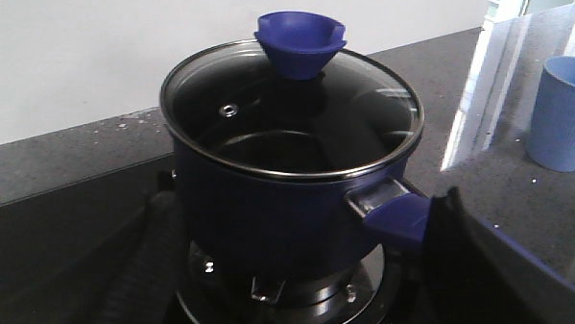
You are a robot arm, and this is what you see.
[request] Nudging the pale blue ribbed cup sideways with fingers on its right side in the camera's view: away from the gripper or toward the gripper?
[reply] toward the gripper
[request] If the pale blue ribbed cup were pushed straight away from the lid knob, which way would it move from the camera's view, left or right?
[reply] right
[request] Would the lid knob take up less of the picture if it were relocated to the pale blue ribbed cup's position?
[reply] yes
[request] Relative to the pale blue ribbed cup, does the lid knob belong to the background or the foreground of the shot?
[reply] the foreground
